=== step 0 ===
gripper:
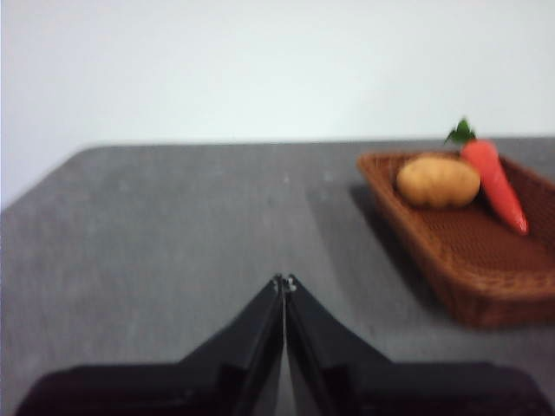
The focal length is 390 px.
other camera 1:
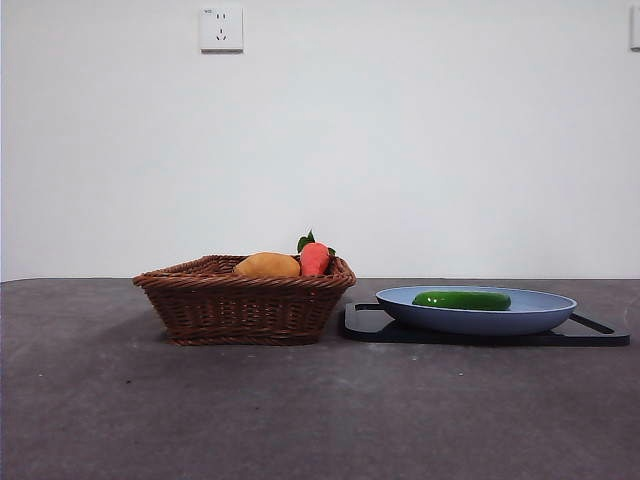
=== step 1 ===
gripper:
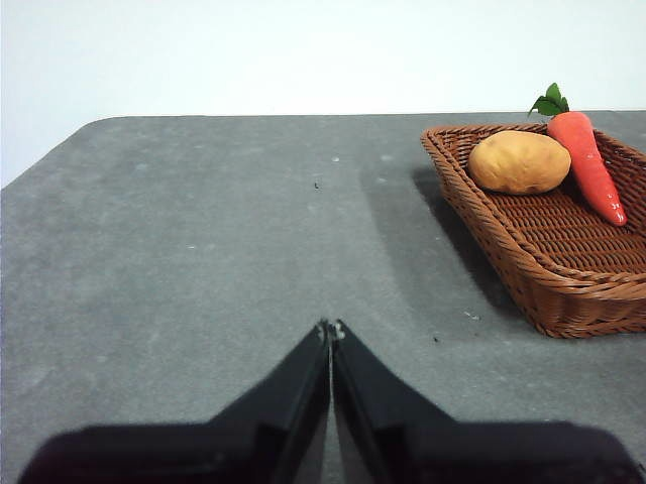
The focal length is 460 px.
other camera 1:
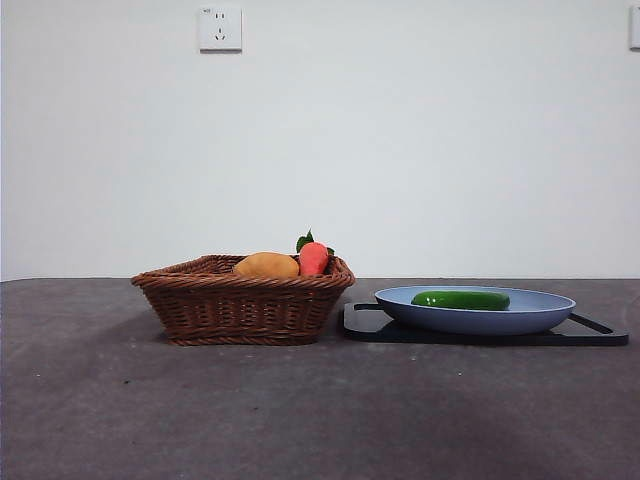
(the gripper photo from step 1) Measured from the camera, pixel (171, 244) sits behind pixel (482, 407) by 139 mm.
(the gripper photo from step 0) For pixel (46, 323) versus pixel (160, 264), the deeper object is pixel (160, 264).
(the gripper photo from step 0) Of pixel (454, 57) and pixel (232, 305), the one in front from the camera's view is pixel (232, 305).
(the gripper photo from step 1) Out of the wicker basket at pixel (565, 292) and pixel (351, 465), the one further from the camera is the wicker basket at pixel (565, 292).
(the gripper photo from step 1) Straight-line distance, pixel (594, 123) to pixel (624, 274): 567 mm.
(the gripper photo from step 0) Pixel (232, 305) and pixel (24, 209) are 333 mm apart.
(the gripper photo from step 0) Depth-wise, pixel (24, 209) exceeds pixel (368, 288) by 137 mm.
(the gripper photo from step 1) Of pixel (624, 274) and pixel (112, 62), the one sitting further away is pixel (112, 62).
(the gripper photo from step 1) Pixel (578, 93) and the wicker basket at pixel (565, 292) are 649 mm apart.
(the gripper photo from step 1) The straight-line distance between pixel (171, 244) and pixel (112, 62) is 426 mm.
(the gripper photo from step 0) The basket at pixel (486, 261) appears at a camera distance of 379 mm.
